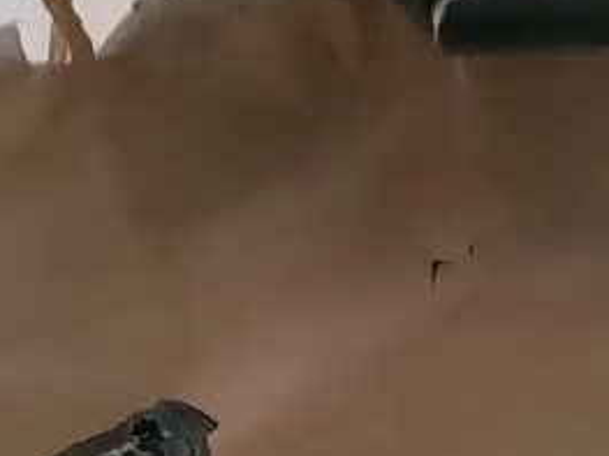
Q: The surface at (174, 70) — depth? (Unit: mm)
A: 166
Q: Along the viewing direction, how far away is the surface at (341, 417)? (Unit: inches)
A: 7.4
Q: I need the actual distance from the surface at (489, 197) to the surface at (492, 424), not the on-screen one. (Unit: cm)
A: 5.4
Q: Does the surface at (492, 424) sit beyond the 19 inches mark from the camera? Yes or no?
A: No.
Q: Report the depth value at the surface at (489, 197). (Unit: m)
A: 0.179
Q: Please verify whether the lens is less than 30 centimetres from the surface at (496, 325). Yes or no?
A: Yes.
